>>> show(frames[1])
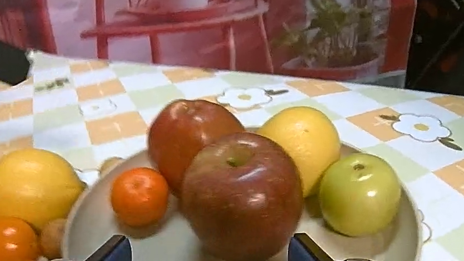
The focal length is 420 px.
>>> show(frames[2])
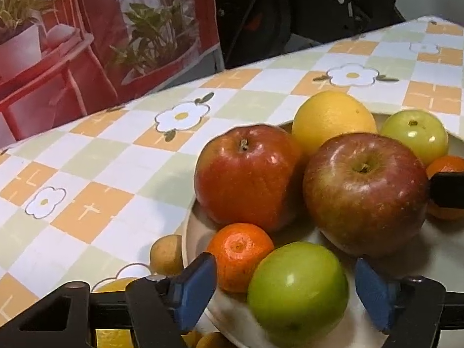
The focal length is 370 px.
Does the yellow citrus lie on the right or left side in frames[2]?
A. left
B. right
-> B.
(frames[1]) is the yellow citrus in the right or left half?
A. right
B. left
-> B.
